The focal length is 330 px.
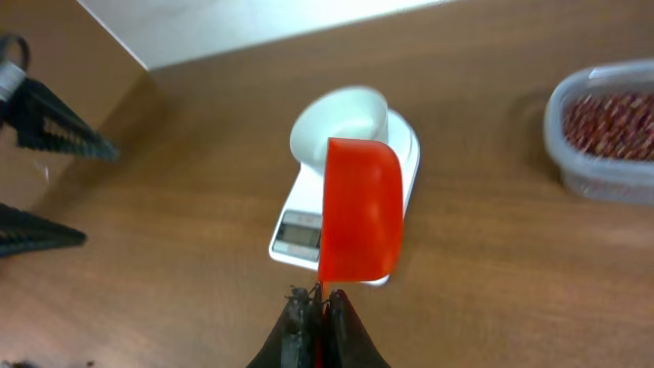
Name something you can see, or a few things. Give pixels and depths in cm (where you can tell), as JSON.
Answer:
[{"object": "tub", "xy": [608, 129], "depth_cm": 28.0}, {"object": "scoop", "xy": [360, 209]}, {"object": "scale", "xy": [296, 234], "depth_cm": 39.2}]

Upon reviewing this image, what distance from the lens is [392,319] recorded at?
31.4 centimetres

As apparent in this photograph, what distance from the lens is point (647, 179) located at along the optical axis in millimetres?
242

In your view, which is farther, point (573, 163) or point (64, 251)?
point (64, 251)

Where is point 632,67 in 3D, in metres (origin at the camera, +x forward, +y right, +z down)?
(0.285, 0.266, -0.100)

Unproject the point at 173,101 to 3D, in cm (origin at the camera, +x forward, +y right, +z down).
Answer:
(77.7, -35.5, -19.2)

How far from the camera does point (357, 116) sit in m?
0.424

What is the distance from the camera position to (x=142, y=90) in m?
0.894

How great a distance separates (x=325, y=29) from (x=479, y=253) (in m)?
0.547

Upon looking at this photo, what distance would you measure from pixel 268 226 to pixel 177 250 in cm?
15.5

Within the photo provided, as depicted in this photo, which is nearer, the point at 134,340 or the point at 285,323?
the point at 285,323

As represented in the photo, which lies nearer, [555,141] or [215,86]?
[555,141]

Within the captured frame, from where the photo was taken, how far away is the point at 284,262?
40.0cm

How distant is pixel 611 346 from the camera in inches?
9.55

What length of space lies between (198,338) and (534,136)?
44.6 cm

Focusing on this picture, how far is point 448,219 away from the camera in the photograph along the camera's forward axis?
0.347m

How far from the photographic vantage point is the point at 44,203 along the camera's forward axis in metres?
0.751

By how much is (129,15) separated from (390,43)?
717 millimetres
